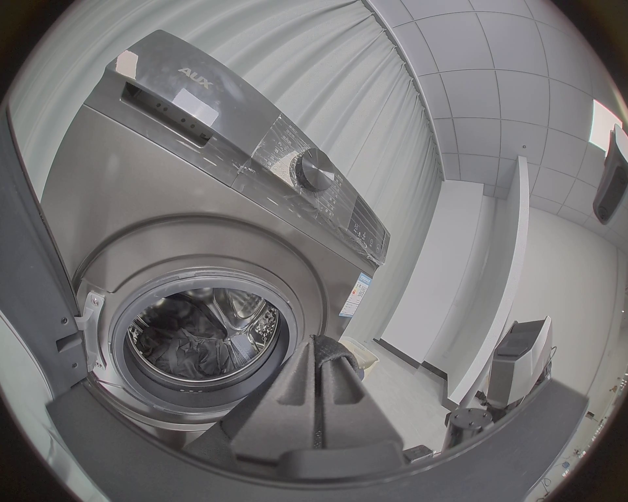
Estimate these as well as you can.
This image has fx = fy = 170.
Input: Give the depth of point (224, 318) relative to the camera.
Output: It's roughly 0.511 metres from the lens.
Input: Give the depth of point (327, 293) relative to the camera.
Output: It's roughly 0.321 metres from the lens.
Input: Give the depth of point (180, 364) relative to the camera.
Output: It's roughly 0.311 metres from the lens.
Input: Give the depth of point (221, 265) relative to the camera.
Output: It's roughly 0.200 metres from the lens.
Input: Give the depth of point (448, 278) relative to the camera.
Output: It's roughly 1.969 metres from the lens.
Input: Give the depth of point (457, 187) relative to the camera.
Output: It's roughly 2.229 metres from the lens.
